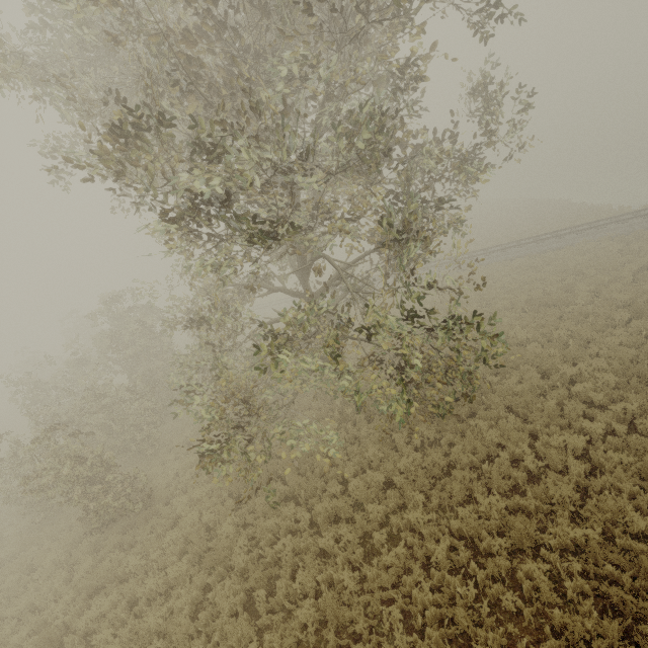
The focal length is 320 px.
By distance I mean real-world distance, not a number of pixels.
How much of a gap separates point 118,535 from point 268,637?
24.1ft

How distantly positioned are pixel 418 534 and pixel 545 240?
2505 centimetres

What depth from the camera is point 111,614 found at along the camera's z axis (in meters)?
8.38

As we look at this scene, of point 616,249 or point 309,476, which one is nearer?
point 309,476

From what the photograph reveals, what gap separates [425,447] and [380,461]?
61.7 inches

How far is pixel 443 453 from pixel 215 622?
7361mm

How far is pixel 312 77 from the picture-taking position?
5629 millimetres

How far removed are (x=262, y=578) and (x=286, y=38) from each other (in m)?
11.3

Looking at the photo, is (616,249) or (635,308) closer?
(635,308)

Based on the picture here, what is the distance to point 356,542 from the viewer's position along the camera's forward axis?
27.7 ft

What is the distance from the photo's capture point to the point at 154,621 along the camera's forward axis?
775 centimetres

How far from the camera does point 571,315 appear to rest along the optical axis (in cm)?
1440

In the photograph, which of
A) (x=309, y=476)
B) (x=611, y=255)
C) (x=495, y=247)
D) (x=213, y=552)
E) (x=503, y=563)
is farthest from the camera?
(x=495, y=247)

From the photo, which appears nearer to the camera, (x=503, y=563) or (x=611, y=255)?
(x=503, y=563)

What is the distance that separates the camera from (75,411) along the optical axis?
14.8 m

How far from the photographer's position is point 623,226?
2206cm

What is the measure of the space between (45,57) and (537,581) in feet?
51.6

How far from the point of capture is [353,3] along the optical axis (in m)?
5.74

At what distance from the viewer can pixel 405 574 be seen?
736cm

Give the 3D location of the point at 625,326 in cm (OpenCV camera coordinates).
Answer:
(1180, 10, 1269)

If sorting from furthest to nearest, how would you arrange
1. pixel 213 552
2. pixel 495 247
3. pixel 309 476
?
1. pixel 495 247
2. pixel 309 476
3. pixel 213 552

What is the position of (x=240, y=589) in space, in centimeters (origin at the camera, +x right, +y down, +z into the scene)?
(-208, 663, 809)
